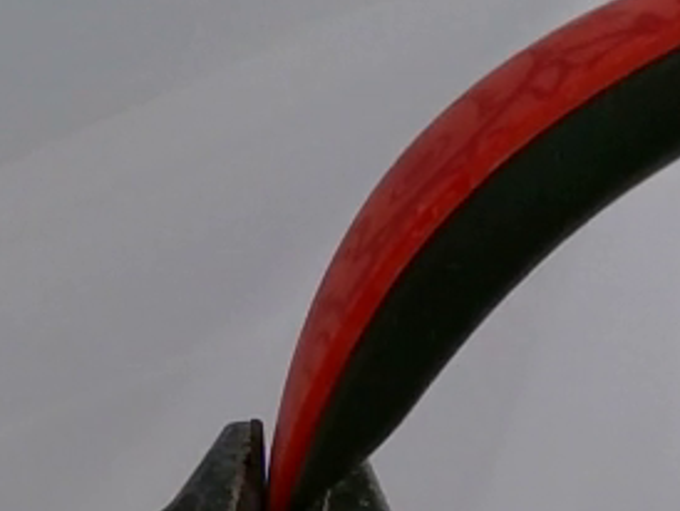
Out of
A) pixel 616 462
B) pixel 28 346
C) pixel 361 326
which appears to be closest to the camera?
pixel 361 326

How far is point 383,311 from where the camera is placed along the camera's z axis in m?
0.11

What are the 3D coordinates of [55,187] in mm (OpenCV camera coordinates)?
(-264, -62, 912)

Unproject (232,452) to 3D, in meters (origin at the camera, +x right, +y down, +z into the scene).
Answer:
(-0.014, 0.026, 0.124)

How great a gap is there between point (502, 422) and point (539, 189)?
713mm

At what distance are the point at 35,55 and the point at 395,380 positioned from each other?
753mm

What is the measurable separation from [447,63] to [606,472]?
380 millimetres

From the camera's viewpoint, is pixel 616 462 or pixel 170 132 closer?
pixel 616 462

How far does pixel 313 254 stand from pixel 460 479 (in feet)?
0.76

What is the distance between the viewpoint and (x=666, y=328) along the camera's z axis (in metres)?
0.79

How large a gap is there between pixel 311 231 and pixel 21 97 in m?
0.27

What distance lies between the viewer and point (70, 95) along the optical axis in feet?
2.85

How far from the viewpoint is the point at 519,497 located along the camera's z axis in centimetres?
77.8

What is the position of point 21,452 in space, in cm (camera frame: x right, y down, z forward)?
(-28.6, 17.7, 85.9)

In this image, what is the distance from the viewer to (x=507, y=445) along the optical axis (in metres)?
0.79

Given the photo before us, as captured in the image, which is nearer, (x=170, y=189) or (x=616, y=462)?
(x=616, y=462)

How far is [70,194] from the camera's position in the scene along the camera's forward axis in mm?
908

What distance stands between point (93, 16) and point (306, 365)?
722 millimetres

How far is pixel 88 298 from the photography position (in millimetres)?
883

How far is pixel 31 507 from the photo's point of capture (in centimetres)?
84.7

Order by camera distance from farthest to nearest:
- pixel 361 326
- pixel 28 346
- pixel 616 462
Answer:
pixel 28 346, pixel 616 462, pixel 361 326

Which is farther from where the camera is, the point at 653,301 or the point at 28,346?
the point at 28,346

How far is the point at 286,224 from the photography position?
870mm
